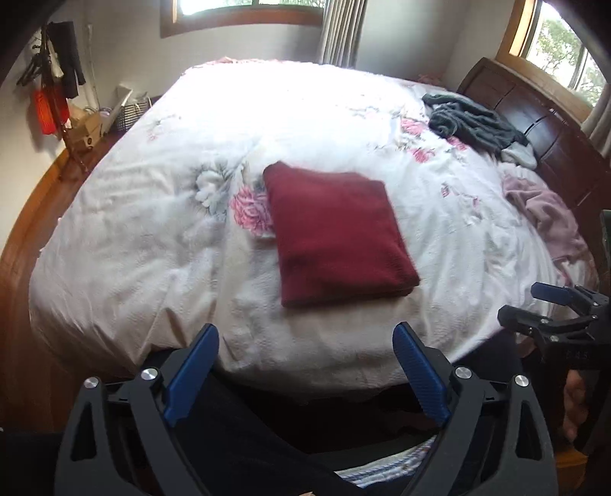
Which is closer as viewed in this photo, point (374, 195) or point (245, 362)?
point (245, 362)

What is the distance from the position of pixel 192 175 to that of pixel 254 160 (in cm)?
15.6

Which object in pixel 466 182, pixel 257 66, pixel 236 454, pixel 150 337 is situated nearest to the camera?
pixel 236 454

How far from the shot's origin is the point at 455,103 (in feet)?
2.74

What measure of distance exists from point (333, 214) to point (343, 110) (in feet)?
2.20

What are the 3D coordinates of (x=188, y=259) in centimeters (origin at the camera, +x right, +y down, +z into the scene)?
(-20.3, -0.2, 37.2)

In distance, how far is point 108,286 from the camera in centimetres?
30.7

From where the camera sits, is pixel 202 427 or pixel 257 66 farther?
pixel 257 66

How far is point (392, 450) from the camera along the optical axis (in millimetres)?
293

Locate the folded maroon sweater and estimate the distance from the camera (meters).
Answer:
(336, 232), 0.387 meters

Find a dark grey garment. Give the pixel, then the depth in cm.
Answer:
(473, 122), 76.1 cm

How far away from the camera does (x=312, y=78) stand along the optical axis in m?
0.99

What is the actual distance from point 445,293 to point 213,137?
71.0cm

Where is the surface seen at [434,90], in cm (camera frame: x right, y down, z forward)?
(87.4, -116.2, 111.7)

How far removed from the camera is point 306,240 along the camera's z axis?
0.37 metres

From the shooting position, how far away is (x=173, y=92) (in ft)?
2.64

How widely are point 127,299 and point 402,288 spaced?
46.4 cm

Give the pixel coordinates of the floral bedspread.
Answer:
(152, 229)

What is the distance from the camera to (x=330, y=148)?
2.020 feet

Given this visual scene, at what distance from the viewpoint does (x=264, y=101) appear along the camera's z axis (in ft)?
2.51
